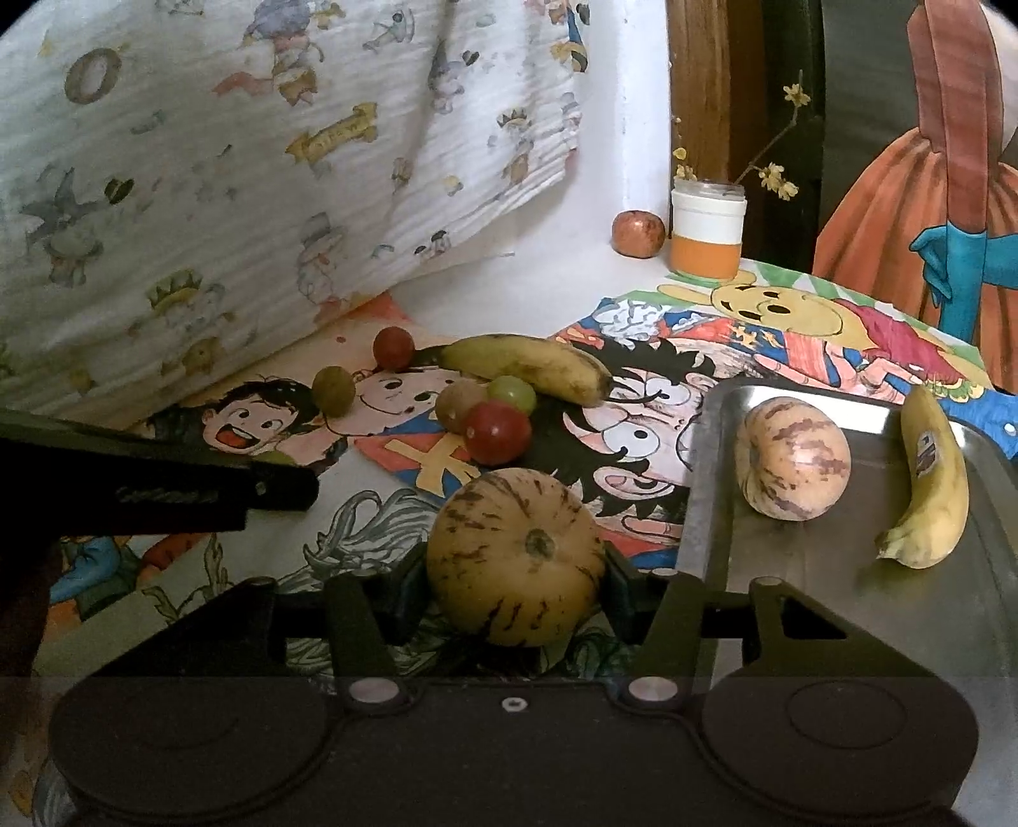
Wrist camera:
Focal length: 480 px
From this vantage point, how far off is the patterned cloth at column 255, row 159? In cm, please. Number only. 22
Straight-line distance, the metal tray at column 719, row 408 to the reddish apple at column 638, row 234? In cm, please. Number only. 36
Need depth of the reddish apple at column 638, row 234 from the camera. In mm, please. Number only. 515
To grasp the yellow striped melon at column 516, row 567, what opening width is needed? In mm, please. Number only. 45
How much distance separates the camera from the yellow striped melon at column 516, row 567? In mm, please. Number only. 110
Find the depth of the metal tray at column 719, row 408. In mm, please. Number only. 239
